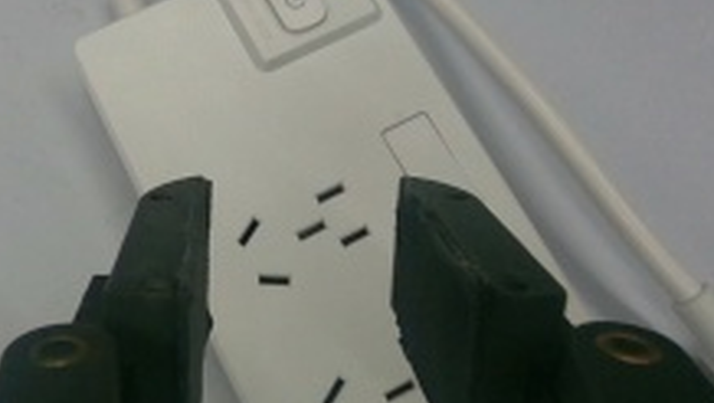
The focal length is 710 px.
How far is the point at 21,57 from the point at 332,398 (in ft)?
0.448

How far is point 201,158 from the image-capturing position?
18.0 centimetres

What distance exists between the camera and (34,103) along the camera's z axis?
0.201 m

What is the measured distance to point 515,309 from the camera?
76 mm

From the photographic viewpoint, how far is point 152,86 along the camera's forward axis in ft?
0.600

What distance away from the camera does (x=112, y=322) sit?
7.2cm

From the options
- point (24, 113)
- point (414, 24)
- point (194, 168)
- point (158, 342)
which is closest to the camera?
point (158, 342)

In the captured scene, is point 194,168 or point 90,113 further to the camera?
point 90,113

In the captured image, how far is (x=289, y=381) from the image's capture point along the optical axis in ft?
0.555

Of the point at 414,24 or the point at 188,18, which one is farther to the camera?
the point at 414,24

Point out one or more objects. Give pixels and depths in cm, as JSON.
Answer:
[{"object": "power button", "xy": [296, 4], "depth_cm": 19.4}]

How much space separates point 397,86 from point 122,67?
0.074 m

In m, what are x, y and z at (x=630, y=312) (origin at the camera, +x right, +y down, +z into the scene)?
(0.075, 0.031, 0.213)

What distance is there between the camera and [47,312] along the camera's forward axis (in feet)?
0.609

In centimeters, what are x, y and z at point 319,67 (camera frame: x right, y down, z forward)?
(-1.1, -3.6, 19.3)

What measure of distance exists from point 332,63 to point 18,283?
106 mm

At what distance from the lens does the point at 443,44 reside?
22.9cm

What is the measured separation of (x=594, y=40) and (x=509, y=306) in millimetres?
183
